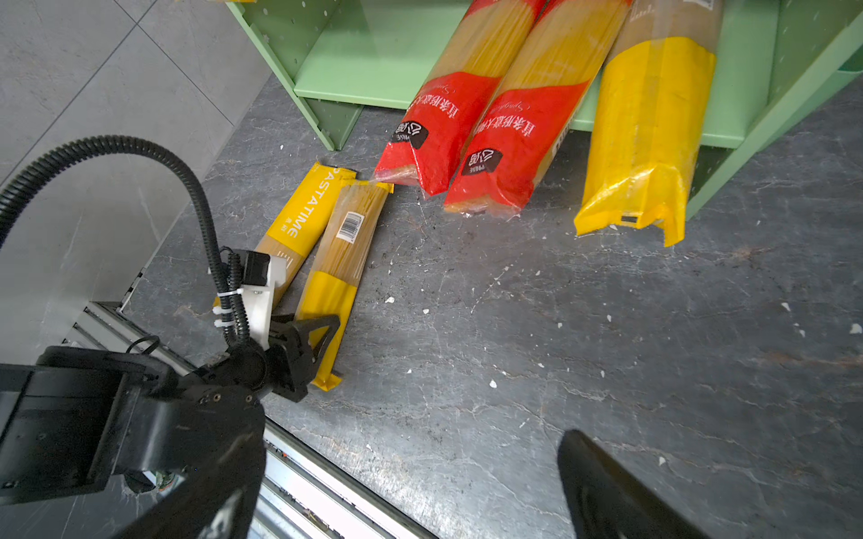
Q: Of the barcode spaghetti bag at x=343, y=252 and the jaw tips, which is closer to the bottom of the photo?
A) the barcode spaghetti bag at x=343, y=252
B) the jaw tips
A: B
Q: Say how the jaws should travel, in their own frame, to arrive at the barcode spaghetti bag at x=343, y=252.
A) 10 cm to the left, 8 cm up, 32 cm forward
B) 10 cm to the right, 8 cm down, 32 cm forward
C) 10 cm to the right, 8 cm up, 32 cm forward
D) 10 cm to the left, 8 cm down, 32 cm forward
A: D
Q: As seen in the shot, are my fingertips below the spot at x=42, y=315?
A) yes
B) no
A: A
